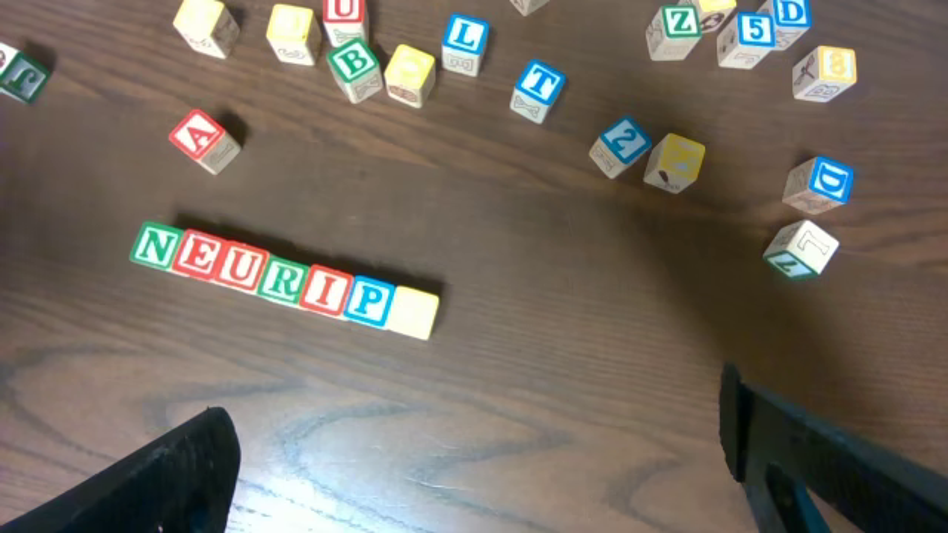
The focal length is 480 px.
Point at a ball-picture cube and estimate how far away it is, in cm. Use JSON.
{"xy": [624, 141], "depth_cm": 35.5}
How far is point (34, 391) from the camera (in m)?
0.331
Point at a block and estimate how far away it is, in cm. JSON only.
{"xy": [802, 250], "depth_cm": 34.5}
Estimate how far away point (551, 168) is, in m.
0.381
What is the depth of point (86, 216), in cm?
35.5
